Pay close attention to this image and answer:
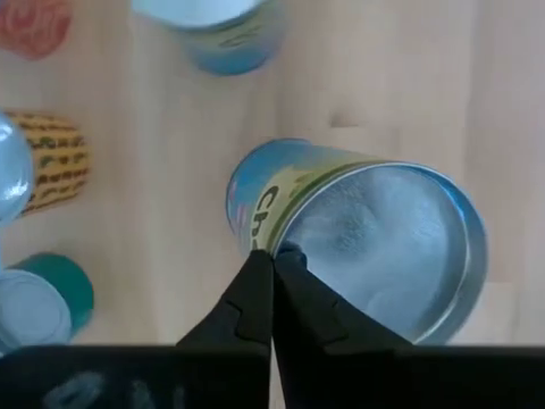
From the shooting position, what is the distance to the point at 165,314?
0.815 feet

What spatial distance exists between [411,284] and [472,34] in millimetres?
203

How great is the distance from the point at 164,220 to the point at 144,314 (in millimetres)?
69

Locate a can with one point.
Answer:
(365, 250)

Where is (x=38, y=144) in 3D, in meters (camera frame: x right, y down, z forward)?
(-0.122, -0.031, 0.180)

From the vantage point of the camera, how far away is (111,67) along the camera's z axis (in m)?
0.217

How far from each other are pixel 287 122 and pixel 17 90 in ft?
0.591

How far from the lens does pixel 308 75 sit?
10.18 inches

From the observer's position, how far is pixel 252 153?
223 mm

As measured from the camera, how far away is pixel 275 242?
4.21 inches

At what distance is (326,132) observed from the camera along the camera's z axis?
0.873ft

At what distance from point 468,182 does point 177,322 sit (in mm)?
228

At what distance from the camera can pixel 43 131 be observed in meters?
0.189

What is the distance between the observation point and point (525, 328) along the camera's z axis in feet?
0.960

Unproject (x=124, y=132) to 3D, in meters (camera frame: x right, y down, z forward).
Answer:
(-0.095, -0.046, 0.225)

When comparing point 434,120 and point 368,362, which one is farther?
point 434,120

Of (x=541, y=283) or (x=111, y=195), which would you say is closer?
(x=111, y=195)

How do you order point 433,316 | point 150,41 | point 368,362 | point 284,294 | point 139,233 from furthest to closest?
point 139,233 → point 150,41 → point 433,316 → point 284,294 → point 368,362
